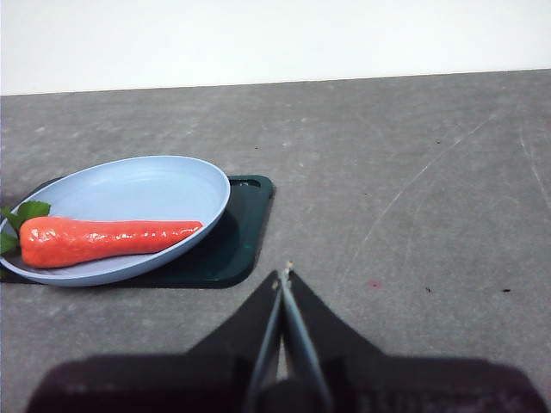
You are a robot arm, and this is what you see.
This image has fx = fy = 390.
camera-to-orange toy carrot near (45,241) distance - 295 mm
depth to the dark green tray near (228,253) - 323 mm
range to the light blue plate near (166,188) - 407 mm
